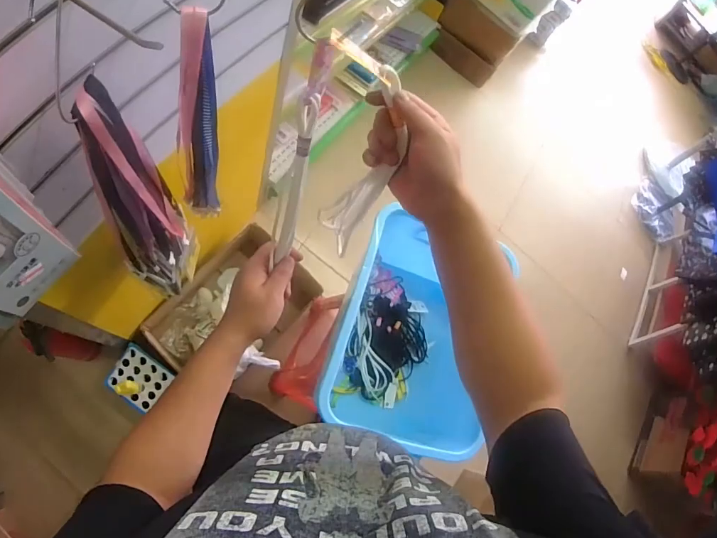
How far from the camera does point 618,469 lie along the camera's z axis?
5.820ft

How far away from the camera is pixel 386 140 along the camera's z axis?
1.273 feet

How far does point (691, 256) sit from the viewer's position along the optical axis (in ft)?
4.923

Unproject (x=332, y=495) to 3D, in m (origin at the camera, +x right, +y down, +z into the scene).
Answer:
(-0.018, 0.193, 0.334)

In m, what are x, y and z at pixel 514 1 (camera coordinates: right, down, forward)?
(0.706, -1.115, 1.527)

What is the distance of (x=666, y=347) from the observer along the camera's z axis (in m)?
1.708

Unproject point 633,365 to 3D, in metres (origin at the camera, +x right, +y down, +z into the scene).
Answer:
(1.479, 0.546, 1.958)

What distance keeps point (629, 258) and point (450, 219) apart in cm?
227.6

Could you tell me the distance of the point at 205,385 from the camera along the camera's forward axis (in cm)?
44.2

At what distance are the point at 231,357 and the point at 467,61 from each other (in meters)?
1.944

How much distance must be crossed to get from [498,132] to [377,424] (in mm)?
1481

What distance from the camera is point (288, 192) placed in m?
1.542

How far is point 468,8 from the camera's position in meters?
1.639

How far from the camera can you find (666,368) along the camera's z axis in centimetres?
173.6

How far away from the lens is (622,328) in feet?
6.574
